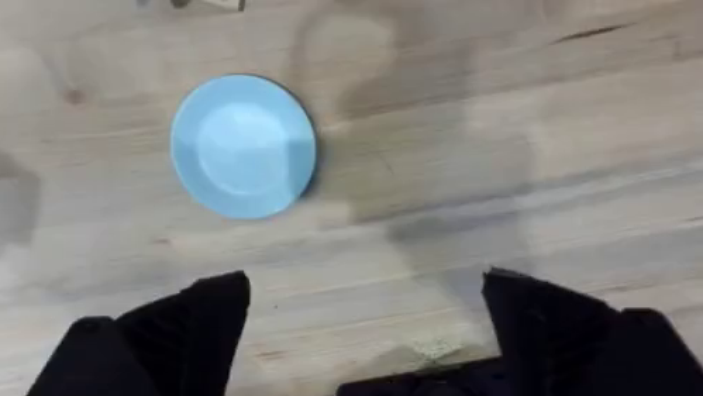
Prompt: From this photo, how wide is the light blue plate seen at (x=241, y=127) (inches)? No need to be exact. Format: JSON
Response: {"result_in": 5}

Prompt: Could you estimate how far the light blue plate seen at (x=241, y=127) is from the camera (inches)? No need to be exact. Format: JSON
Response: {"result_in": 16}

